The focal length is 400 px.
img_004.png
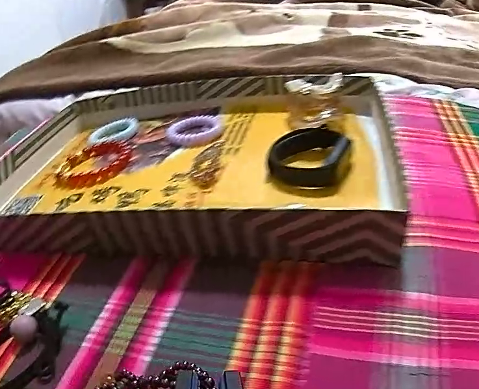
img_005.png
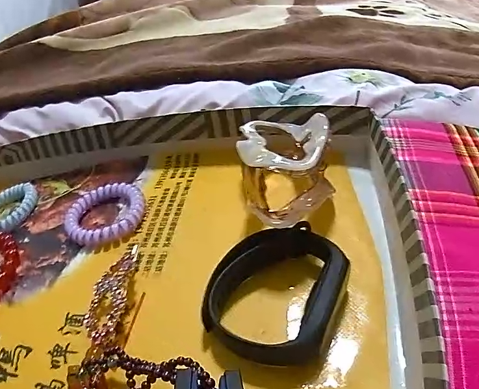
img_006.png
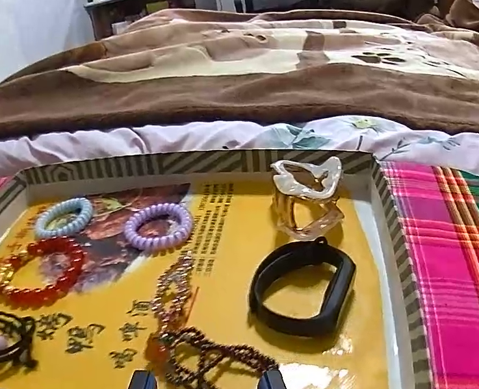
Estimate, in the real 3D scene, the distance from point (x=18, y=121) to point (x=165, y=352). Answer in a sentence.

It's about 0.643 metres.

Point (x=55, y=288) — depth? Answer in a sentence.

Its depth is about 0.239 metres.

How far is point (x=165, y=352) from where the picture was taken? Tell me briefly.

Roughly 0.195 metres from the viewpoint.

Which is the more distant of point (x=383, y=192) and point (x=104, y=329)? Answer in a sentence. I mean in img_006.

The more distant is point (x=383, y=192).

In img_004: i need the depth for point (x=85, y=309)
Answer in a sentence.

Its depth is about 0.198 metres.

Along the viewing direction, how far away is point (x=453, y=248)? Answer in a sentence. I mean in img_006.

I'd estimate 0.257 metres.

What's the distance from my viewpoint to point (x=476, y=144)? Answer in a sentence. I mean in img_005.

The depth is 0.265 metres.

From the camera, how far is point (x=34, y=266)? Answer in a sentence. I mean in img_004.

It's roughly 0.238 metres from the lens.

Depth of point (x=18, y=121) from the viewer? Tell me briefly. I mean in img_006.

Around 0.666 metres.

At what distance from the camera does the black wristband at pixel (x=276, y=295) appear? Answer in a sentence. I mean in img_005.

The depth is 0.172 metres.

